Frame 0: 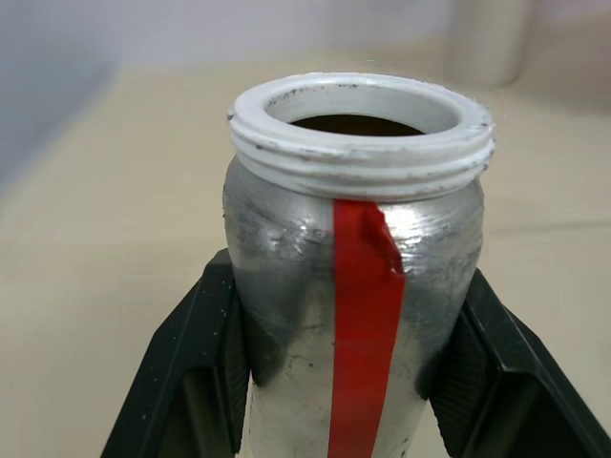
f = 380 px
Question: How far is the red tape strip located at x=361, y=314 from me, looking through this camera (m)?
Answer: approximately 0.057 meters

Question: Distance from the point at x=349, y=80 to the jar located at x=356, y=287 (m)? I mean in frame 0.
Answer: approximately 0.039 meters

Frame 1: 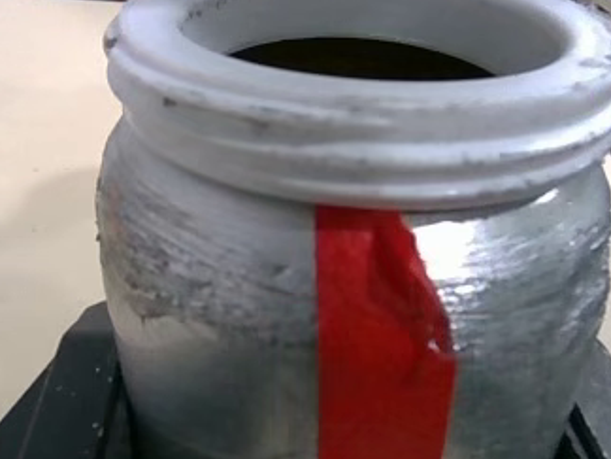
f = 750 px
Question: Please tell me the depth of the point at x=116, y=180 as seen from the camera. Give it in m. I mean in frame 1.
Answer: approximately 0.061 meters

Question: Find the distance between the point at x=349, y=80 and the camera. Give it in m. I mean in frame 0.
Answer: approximately 0.069 meters

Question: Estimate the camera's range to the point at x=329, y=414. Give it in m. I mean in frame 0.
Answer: approximately 0.069 meters

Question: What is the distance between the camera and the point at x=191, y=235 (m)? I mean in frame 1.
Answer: approximately 0.056 meters

